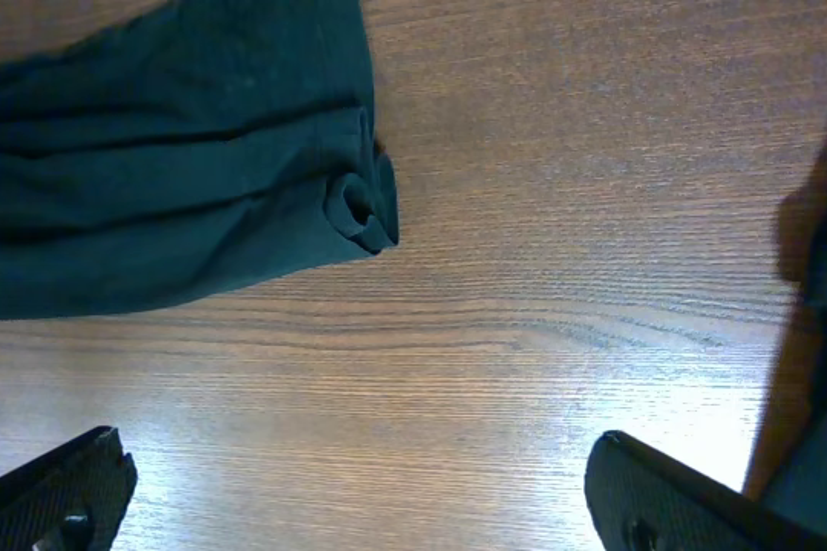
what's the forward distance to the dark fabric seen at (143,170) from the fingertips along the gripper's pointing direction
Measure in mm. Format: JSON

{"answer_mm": 217}

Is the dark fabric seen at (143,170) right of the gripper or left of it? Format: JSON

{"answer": "left"}

